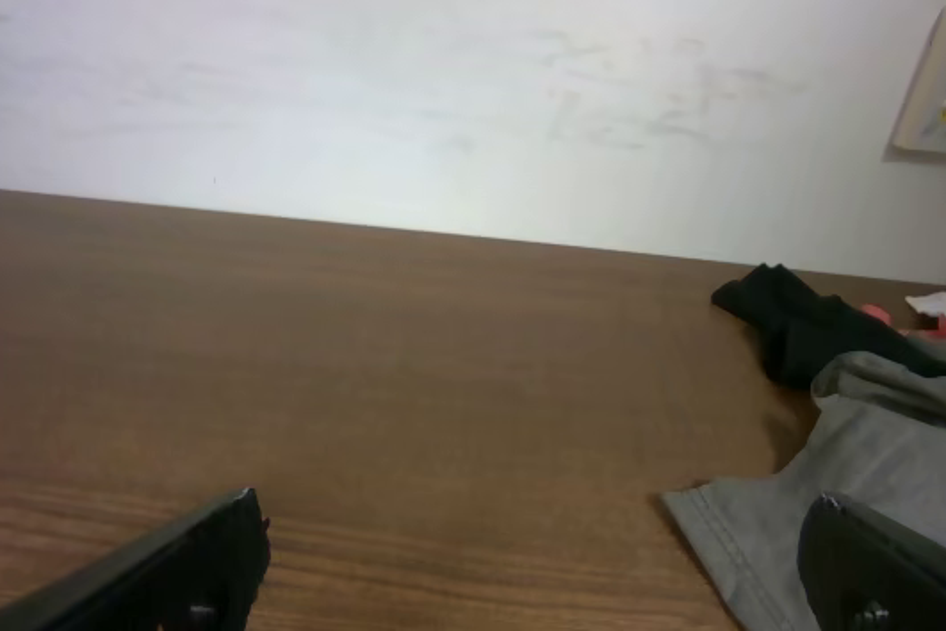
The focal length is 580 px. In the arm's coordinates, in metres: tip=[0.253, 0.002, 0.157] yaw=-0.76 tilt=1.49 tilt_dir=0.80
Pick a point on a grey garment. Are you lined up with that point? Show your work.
Grey garment: at (895, 471)
Where the gripper would land if lowered straight down: below the image
Gap right in the image ≈ 0.203 m
Gap up in the image ≈ 0.158 m
Image right, in the arm's axes = (cos(yaw), sin(yaw)) = (cos(-0.76), sin(-0.76)) = (0.725, -0.689)
Image up, in the arm's axes = (-sin(yaw), cos(yaw)) = (0.689, 0.725)
Move = gap right × image right + gap up × image up = 0.203 × (0.725, -0.689) + 0.158 × (0.689, 0.725) = (0.256, -0.025) m
Target = tip + move = (0.253, 0.002) + (0.256, -0.025) = (0.509, -0.023) m
Distance to move = √(0.256² + (-0.025)²) = 0.257 m
Lined up (within 0.02 m)? 0.257 ≥ 0.02, so no
